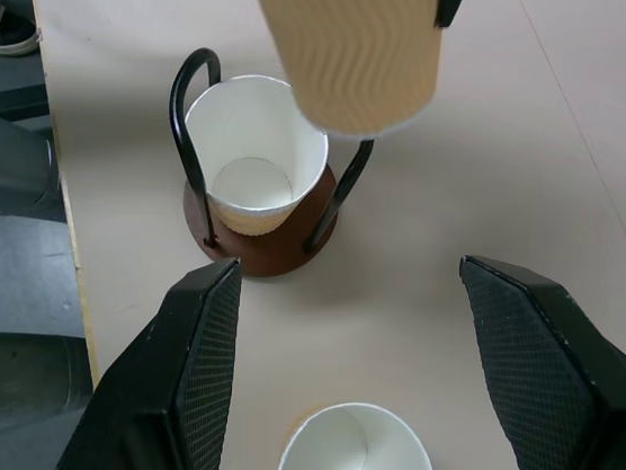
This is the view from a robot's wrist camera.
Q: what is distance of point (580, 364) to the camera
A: 0.065 m
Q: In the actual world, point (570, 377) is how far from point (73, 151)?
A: 0.337 m
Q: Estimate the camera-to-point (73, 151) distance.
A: 0.316 m
